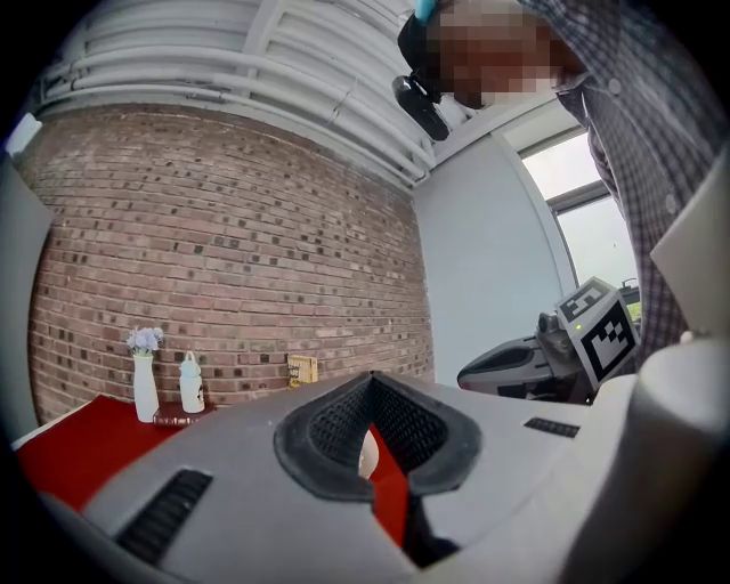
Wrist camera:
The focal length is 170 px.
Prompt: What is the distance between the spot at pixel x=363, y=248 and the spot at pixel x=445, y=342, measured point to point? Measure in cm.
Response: Around 102.8 cm, point to point.

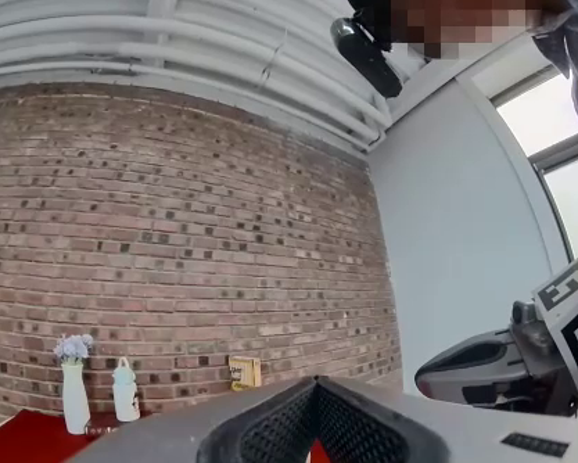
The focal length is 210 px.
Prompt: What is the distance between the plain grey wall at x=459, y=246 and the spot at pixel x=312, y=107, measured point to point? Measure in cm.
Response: Around 129.7 cm, point to point.

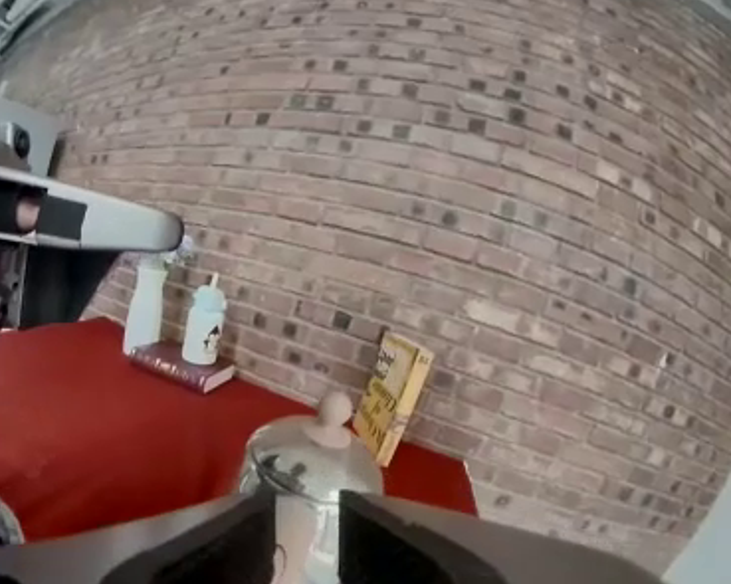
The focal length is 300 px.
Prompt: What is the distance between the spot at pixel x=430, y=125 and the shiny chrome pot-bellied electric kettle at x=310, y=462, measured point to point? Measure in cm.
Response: Around 73.8 cm, point to point.

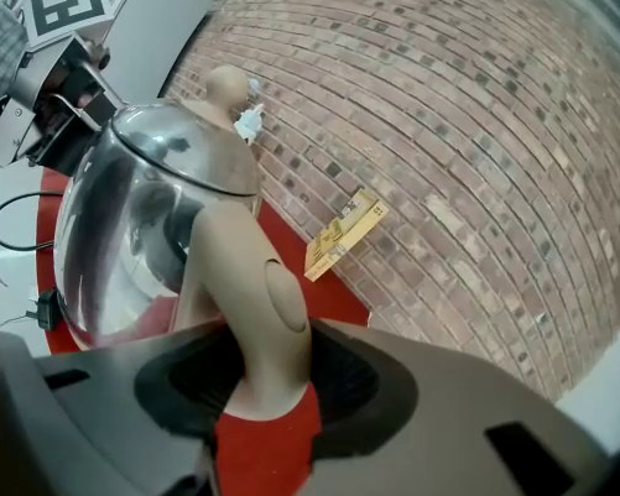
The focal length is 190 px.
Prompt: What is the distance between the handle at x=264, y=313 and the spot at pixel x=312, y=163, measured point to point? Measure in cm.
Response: Around 56.3 cm, point to point.

